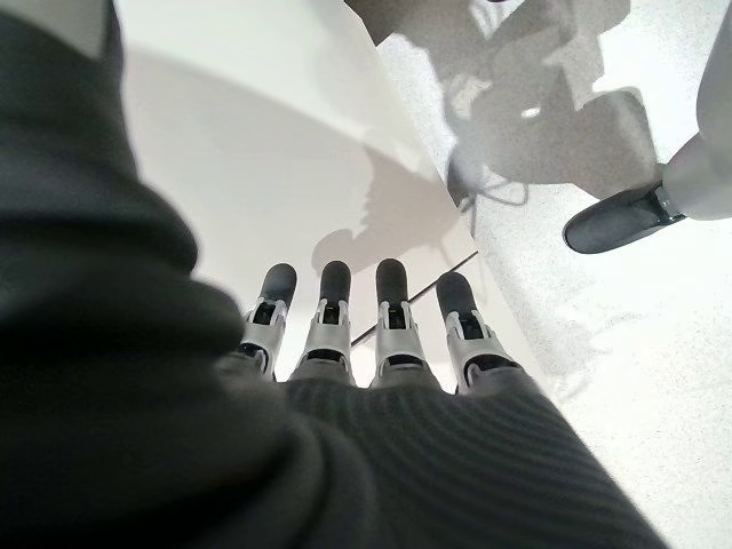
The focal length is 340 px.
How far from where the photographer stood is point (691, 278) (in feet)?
1.426

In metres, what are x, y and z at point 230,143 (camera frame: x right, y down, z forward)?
(-0.057, -0.071, 0.180)

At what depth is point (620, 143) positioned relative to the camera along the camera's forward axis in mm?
450

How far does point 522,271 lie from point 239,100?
1.619 feet

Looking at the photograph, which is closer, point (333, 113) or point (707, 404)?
point (333, 113)

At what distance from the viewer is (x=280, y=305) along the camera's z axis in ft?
0.376

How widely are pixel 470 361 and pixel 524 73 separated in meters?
0.563

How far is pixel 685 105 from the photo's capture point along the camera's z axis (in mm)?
411

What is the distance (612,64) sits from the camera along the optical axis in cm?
44.0

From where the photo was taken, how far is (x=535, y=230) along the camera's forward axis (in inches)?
20.37

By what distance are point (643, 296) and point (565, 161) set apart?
0.706 ft

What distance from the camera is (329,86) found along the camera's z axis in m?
0.313

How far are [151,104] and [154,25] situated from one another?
0.178 ft

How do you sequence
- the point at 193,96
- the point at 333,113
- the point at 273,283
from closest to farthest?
the point at 273,283, the point at 193,96, the point at 333,113

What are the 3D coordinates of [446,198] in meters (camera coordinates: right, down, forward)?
(0.149, -0.109, 0.468)

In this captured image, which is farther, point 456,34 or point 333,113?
point 456,34

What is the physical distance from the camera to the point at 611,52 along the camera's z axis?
0.439 meters

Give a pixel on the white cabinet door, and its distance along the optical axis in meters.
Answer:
[263, 149], 0.200 meters
